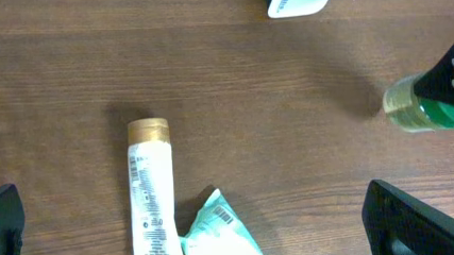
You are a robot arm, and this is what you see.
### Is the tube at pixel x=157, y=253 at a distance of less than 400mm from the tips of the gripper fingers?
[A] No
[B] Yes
B

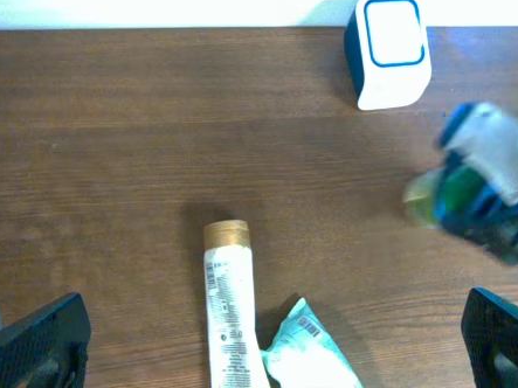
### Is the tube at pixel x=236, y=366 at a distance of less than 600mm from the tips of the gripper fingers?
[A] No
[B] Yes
B

